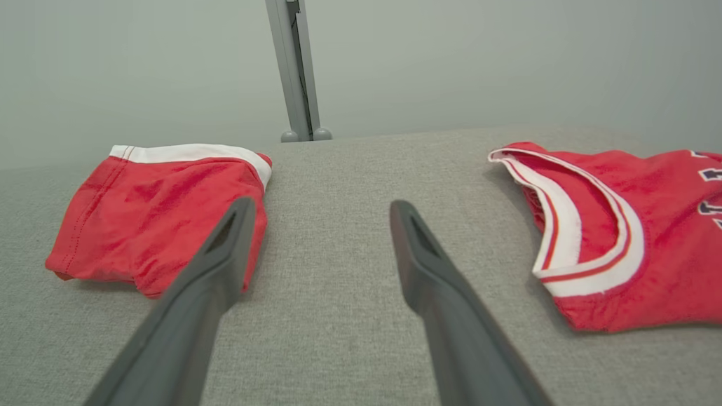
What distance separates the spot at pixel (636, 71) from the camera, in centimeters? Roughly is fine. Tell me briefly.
It's 64 centimetres away.
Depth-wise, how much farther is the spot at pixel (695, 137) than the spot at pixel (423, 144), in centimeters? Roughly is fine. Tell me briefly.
31 centimetres farther.
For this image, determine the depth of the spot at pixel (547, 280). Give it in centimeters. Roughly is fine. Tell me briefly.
It's roughly 22 centimetres from the lens.
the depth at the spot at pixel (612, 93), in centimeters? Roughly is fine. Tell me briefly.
It's roughly 66 centimetres from the lens.
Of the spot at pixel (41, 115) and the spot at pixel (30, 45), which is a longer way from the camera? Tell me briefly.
The spot at pixel (41, 115) is deeper.
